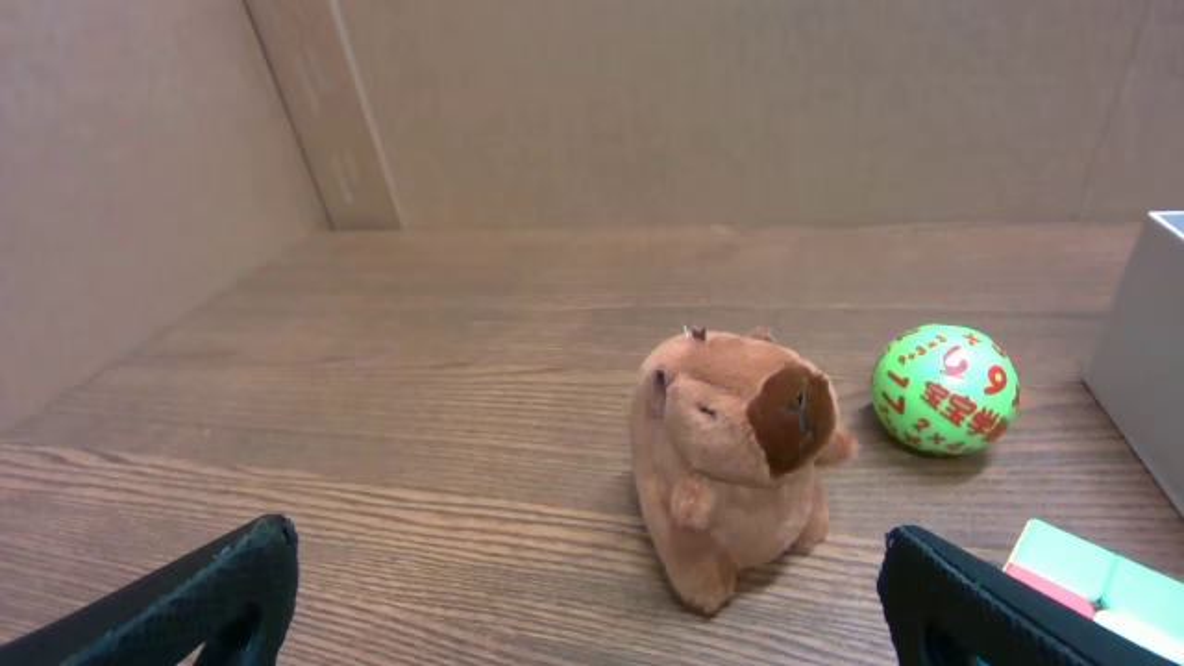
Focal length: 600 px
Input: Suppose a haze effect is added that grows stronger toward the top of the picture; which of the green ball or the colourful cube at [1109, 578] looks hazier?
1. the green ball
2. the colourful cube
Output: 1.
Input: Would moving the green ball a bit to the left, as the camera sees it, bring it sideways closer to the brown plush animal?
1. no
2. yes
Output: 2.
Input: An arrow drawn on the photo from the green ball to the brown plush animal points which way horizontally, right or left?
1. left
2. right
Output: 1.
